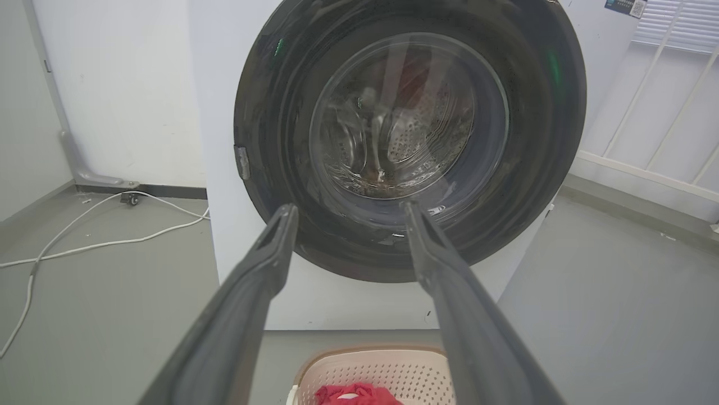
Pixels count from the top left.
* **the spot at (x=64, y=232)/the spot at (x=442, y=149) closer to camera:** spot at (x=442, y=149)
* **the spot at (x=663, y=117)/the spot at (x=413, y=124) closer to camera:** spot at (x=413, y=124)
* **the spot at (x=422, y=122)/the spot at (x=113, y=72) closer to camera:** spot at (x=422, y=122)
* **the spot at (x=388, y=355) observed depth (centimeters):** 49.6
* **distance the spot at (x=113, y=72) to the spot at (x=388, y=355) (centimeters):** 115.8
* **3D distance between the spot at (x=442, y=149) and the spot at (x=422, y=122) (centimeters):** 6.4
